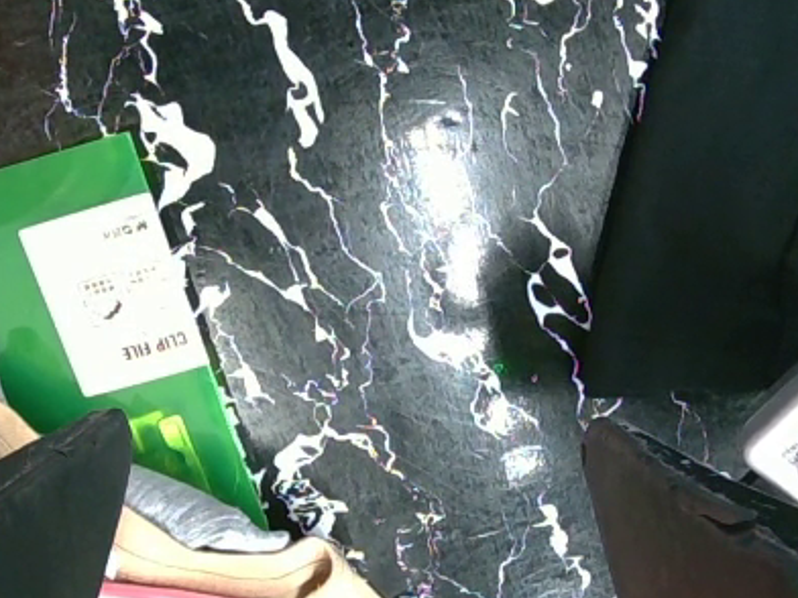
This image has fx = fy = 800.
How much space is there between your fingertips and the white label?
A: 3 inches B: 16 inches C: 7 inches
C
